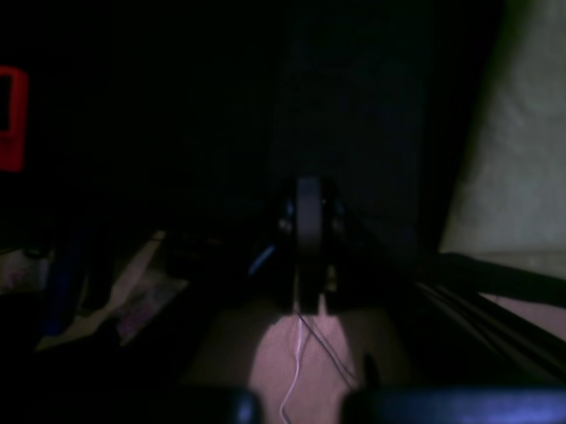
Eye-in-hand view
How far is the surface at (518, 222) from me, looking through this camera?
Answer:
Maybe 16 centimeters.
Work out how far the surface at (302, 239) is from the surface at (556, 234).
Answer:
15 centimeters or so.
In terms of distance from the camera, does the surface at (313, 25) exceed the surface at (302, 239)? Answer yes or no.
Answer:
yes
